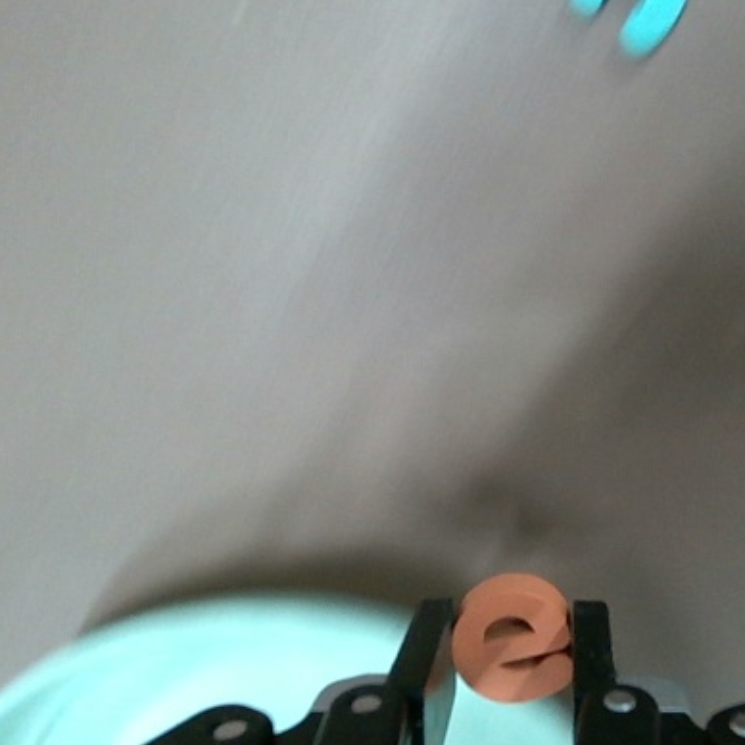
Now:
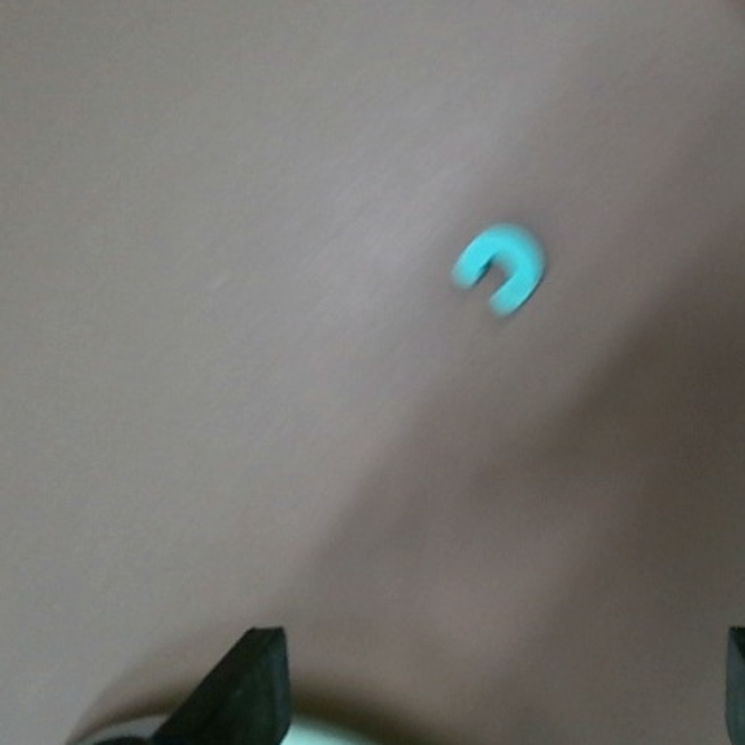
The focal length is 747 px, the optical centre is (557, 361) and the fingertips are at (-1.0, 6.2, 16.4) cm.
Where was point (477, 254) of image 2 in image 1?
out of view
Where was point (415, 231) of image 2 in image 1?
out of view
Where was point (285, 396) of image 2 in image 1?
[337, 175]
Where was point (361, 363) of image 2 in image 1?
[441, 129]
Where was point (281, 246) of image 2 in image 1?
out of view
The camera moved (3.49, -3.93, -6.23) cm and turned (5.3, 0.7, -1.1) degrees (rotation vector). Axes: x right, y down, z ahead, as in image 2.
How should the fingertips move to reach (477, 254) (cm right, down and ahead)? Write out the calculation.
Same point in image 1: out of view, so can't triangulate
Depth ≈ 23.0 cm
Right of the camera = (x − centre x) × depth / focal length = (477 − 557) × 23.0 / 747 = -2.5 cm
Down from the camera = (y − centre y) × depth / focal length = (254 − 361) × 23.0 / 747 = -3.3 cm
From the fingertips = (right, down, depth) − fingertips = (-2.5, -3.3, 23.0) − (-1.0, 6.2, 16.4) = (-1.5, -9.5, 6.6) cm
Is that point where the fingertips would close? no
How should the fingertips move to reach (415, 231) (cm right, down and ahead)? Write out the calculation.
Same point in image 1: out of view, so can't triangulate
Depth ≈ 23.5 cm
Right of the camera = (x − centre x) × depth / focal length = (415 − 557) × 23.5 / 747 = -4.5 cm
Down from the camera = (y − centre y) × depth / focal length = (231 − 361) × 23.5 / 747 = -4.1 cm
From the fingertips = (right, down, depth) − fingertips = (-4.5, -4.1, 23.5) − (-1.0, 6.2, 16.4) = (-3.5, -10.3, 7.1) cm
Is that point where the fingertips would close? no
